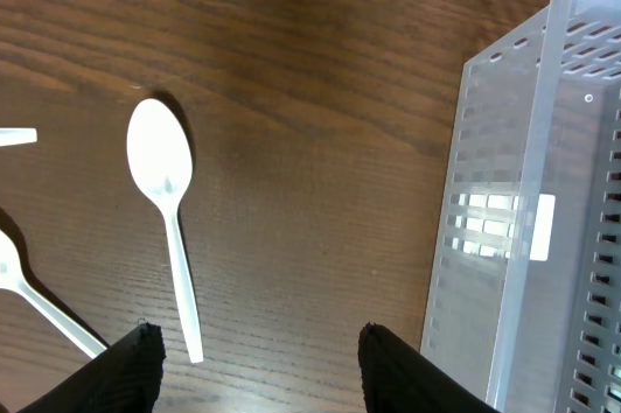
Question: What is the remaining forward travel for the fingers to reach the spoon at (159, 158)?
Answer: The spoon at (159, 158): 15.2 centimeters.

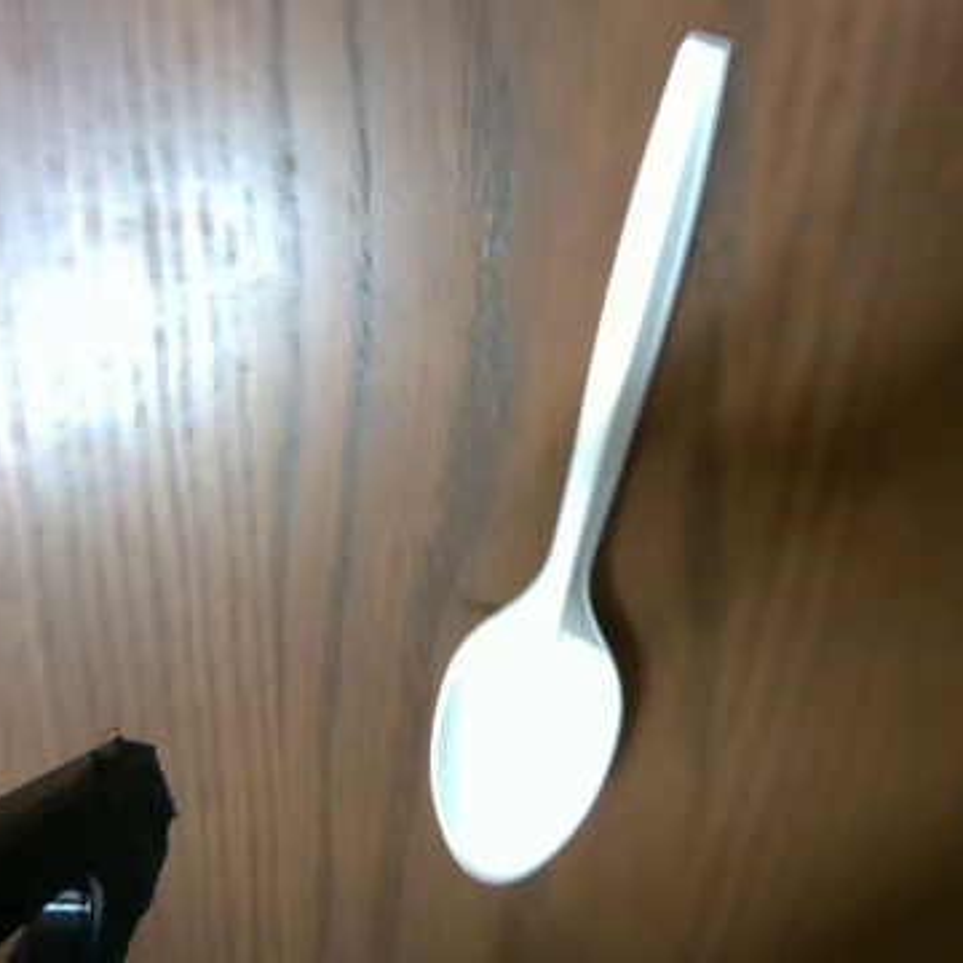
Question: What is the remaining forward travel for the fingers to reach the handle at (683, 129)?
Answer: The handle at (683, 129): 9.9 centimeters.

